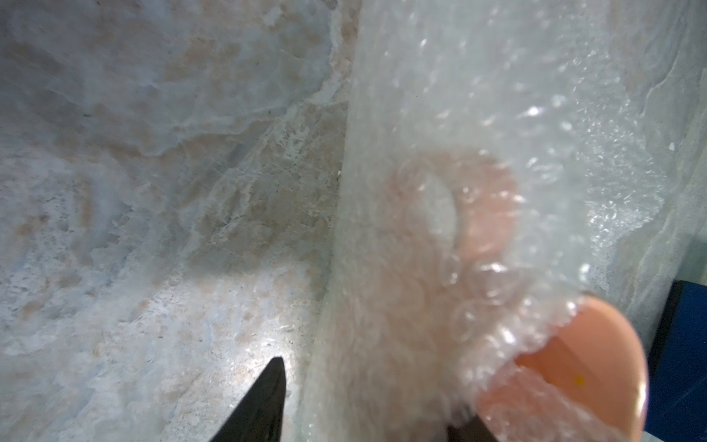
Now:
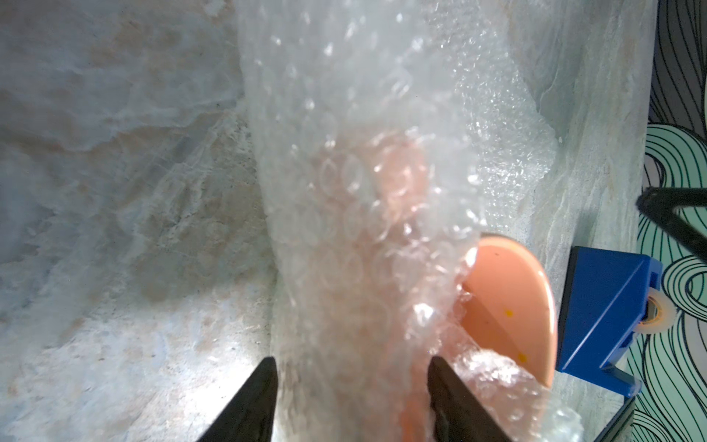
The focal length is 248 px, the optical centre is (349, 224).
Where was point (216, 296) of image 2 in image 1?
[257, 293]
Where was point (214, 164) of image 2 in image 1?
[262, 169]
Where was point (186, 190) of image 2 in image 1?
[236, 194]
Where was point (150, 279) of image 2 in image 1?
[202, 272]
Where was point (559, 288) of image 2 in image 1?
[651, 329]
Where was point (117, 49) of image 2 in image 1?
[186, 64]
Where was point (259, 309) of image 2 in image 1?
[294, 311]
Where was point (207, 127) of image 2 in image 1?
[258, 134]
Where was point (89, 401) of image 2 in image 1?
[150, 371]
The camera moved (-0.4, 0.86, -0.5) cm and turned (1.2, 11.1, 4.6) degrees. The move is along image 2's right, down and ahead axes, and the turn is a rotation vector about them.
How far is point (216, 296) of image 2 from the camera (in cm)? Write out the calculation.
Same point in image 1: (257, 293)
Lens distortion: small
With the camera's turn undone = (257, 293) rotated by (-1.2, -11.1, -4.6) degrees = (203, 316)
Parallax in y = 316 - 296 = 20 px
Pixels from centre = 316 - 224 = 92 px
Depth = (focal length * move down - pixels from centre * move ahead) / parallax = (248 * 0.86 - 92 * (-0.5)) / 20 = (213.28 - (-46)) / 20 = 259.28 / 20 = 13.0 cm
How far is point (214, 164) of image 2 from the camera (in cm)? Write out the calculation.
Same point in image 1: (262, 169)
Lens distortion: small
With the camera's turn undone = (262, 169) rotated by (-1.2, -11.1, -4.6) degrees = (199, 179)
Parallax in x = 199 - 214 = -15 px
Pixels from centre = 199 - 349 = -150 px
Depth = (focal length * move right - pixels from centre * move ahead) / parallax = (248 * (-0.4) - (-150) * (-0.5)) / (-15) = (-99.2 - 75) / (-15) = -174.2 / (-15) = 11.6 cm
